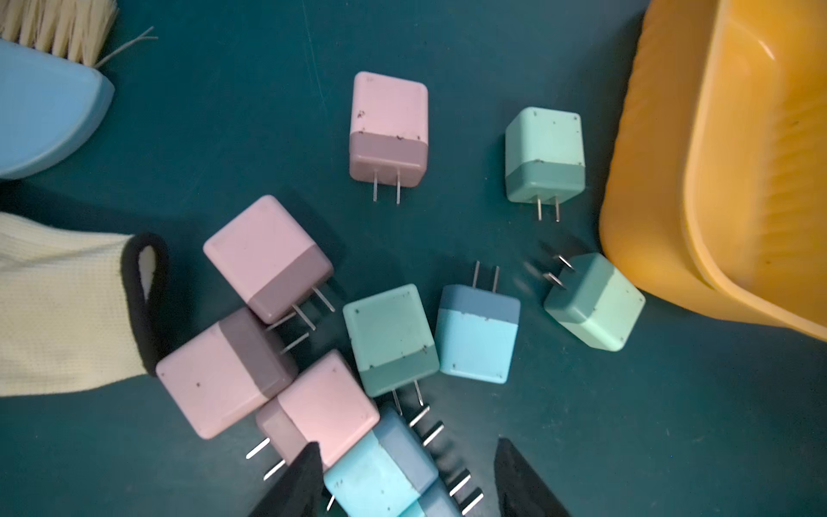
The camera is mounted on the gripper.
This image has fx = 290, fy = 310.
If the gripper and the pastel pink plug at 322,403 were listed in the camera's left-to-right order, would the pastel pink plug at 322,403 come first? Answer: yes
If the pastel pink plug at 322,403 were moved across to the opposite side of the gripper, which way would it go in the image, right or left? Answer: right
